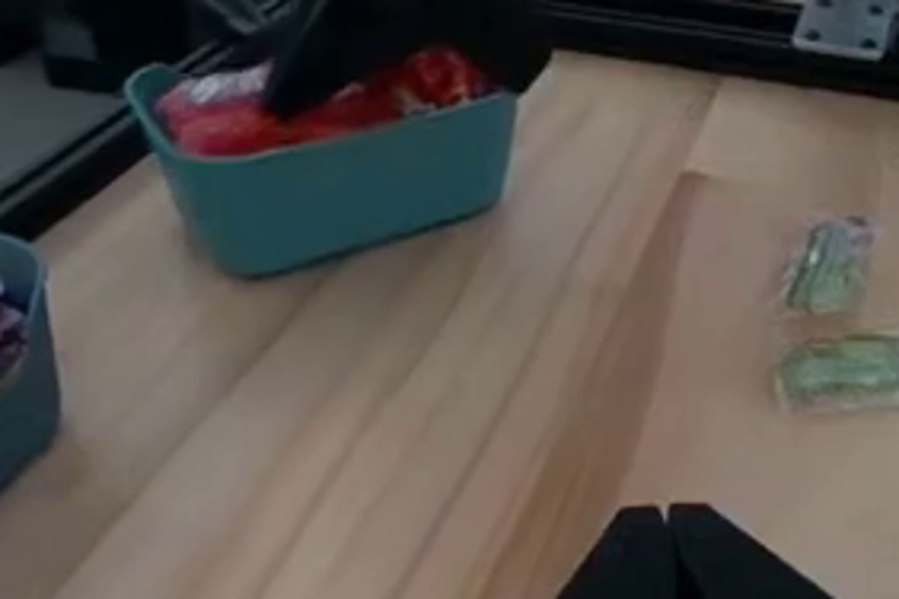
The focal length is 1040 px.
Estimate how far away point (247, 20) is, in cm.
56.7
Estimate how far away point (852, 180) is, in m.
0.49
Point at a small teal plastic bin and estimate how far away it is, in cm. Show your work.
Location: (282, 208)
Edge pixels: (164, 167), (497, 195)
Span in the image = √((497 - 164)² + (195 - 167)²) = 334 px
Real span ≈ 13.8 cm
Depth = focal length × real span / span in the image = 1040 × 13.8 / 334 = 43.0 cm
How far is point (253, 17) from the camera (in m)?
0.57
